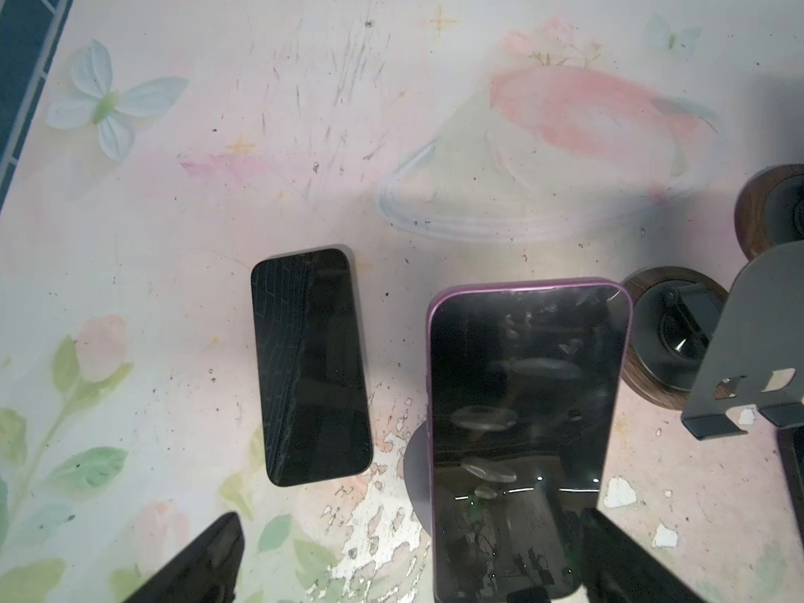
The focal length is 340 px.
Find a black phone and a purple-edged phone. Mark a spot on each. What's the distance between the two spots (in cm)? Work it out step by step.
Black phone: pixel (317, 438), depth ≈ 22.7 cm
Purple-edged phone: pixel (525, 344), depth ≈ 11.7 cm
Difference across the image ≈ 11.9 cm
Depth difference = 22.7 - 11.7 = 11.0 cm
Total distance = √(difference across the image² + depth difference²) = √(11.9² + 11.0²) = 16.2 cm
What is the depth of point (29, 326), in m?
0.257
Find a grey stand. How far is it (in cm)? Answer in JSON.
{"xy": [800, 290], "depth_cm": 15.7}
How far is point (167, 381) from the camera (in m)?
0.245
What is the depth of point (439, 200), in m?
0.264
